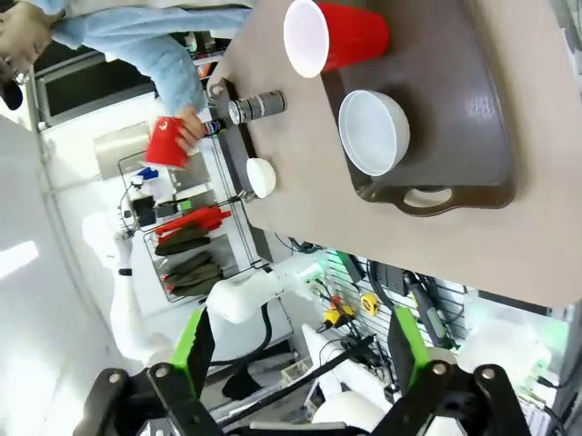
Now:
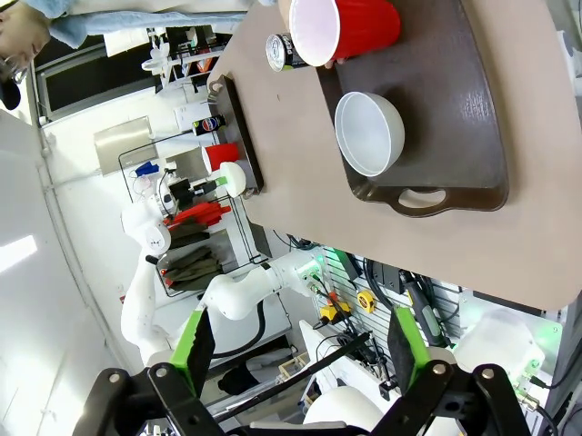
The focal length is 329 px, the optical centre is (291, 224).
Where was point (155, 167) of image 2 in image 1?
[155, 173]
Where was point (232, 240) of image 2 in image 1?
[233, 245]
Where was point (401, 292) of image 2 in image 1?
[405, 294]
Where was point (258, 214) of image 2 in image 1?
[260, 218]
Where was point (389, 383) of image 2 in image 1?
[394, 387]
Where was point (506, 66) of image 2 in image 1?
[511, 64]
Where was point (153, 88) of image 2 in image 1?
[152, 93]
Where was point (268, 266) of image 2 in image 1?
[270, 270]
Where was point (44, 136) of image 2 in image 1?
[43, 142]
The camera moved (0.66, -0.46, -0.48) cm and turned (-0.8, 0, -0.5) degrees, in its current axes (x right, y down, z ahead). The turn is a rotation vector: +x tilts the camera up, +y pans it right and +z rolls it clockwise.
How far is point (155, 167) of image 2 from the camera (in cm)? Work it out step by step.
In image 1: (155, 173)
Lens distortion: too large to triangulate
Depth ≈ 385.7 cm
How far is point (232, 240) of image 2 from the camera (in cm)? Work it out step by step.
In image 1: (233, 245)
Lens distortion: small
With the camera's turn undone = (233, 245) rotated by (0.8, 0, 0.5) degrees = (233, 240)
Disparity in x = 233 − 232 = 1 px, too small to triangulate
Depth ≈ 431.6 cm
